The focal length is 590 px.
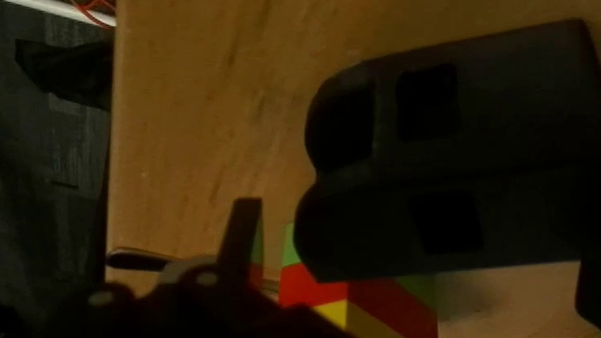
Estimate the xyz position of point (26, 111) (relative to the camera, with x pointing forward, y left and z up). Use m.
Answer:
(1.753, 0.805, 0.170)

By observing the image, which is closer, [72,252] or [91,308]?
[91,308]

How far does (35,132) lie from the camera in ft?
6.022

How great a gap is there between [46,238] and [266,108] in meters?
2.437

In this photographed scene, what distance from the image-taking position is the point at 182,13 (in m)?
0.152

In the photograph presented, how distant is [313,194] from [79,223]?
7.463 ft

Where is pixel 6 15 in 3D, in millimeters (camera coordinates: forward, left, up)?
(1469, 728, 381)

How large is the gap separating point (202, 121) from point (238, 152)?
1.8 cm

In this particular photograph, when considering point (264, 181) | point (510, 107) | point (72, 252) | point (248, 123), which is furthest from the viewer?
point (72, 252)

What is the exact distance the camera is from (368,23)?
0.492 ft

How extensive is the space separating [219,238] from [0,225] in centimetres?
237.0

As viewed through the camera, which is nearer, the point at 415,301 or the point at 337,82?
the point at 337,82

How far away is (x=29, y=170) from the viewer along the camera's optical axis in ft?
6.567

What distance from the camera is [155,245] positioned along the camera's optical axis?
10.15 inches

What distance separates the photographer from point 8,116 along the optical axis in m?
1.781

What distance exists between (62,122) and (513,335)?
1.694 metres

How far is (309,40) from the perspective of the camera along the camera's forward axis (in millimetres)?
156

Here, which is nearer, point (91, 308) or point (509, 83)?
point (91, 308)

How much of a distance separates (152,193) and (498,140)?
13.6 centimetres

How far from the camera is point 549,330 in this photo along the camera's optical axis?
306 mm

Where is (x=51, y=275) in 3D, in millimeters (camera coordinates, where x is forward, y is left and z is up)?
(2667, 1097, -468)

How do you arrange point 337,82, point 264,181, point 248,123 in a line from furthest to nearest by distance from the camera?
point 264,181 → point 248,123 → point 337,82

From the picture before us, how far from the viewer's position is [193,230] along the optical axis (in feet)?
0.801
